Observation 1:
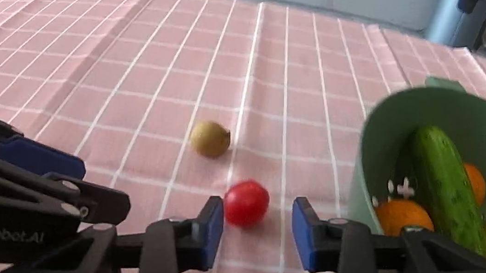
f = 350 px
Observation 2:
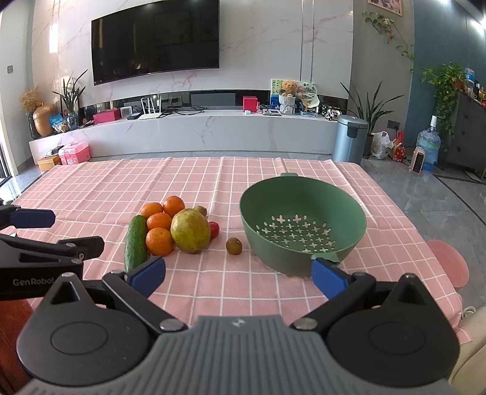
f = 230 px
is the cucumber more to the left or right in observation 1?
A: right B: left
A
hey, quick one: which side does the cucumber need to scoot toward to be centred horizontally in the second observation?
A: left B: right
B
